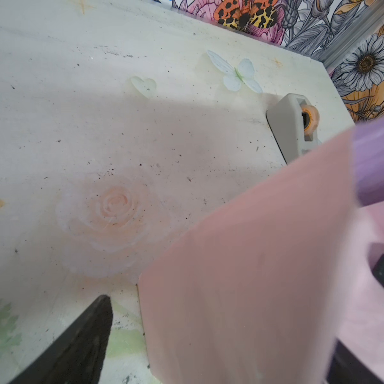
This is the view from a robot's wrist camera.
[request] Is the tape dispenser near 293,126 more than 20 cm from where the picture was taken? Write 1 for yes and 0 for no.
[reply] 1
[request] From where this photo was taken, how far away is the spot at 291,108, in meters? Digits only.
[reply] 0.327
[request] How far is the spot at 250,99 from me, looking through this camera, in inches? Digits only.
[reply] 14.5
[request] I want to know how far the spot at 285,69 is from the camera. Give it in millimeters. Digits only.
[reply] 463
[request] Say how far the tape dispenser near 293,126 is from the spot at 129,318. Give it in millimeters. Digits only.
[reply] 318
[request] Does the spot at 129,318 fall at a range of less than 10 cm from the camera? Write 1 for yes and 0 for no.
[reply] 0
